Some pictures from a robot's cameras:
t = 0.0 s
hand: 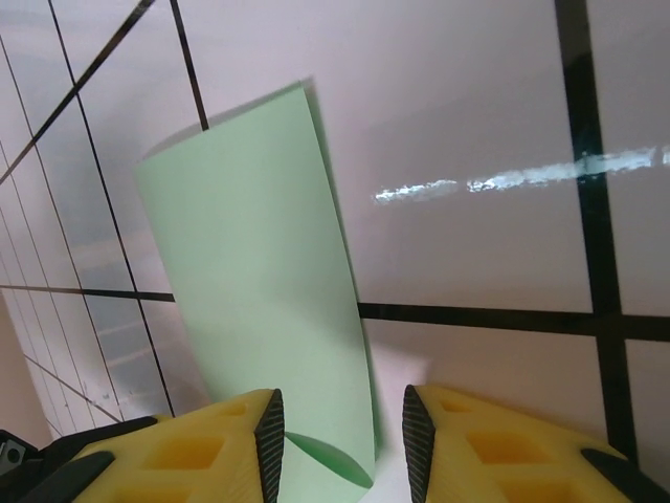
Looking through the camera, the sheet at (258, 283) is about 128 mm away.
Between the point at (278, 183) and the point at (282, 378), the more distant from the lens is the point at (282, 378).
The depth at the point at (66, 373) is 394 mm.
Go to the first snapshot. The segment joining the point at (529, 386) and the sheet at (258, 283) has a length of 81 mm.
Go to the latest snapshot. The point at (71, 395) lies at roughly 402 mm from the camera.
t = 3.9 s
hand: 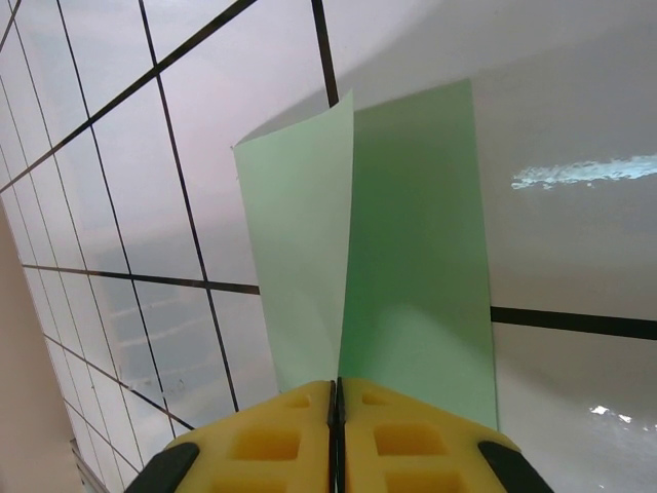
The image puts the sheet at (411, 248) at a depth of 110 mm.
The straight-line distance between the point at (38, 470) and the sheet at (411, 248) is 750 mm.
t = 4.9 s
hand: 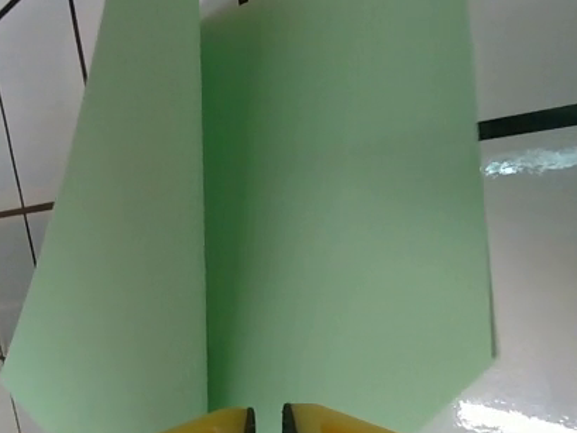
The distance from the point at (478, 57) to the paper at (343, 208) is 50 mm.
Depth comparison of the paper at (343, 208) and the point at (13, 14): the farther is the point at (13, 14).
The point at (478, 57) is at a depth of 117 mm.
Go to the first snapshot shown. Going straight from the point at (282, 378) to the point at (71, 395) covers 375 mm.
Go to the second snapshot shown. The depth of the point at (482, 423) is 109 mm.
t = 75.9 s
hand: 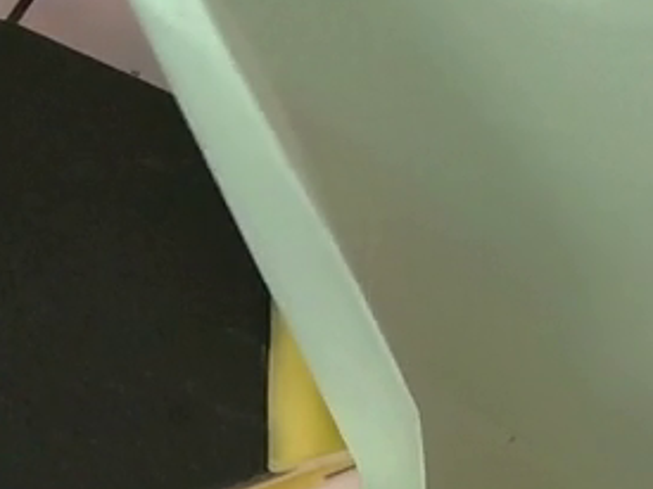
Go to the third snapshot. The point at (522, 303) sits 120 mm from the camera.
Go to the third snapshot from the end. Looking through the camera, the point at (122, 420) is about 378 mm away.
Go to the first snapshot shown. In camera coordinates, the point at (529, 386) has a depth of 77 mm.
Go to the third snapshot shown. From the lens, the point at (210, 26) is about 170 mm away.
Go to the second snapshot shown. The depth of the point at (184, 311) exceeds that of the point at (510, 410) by 120 mm.
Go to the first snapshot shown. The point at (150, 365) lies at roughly 219 mm from the camera.
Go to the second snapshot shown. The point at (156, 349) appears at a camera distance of 268 mm.
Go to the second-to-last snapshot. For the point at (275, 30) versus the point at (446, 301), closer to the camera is the point at (446, 301).
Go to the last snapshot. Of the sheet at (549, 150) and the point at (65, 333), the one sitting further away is the sheet at (549, 150).
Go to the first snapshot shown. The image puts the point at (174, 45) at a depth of 126 mm.
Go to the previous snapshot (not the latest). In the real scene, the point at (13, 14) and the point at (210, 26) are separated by 153 mm, point to point.
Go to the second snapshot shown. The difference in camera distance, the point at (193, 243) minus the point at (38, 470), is -408 mm.
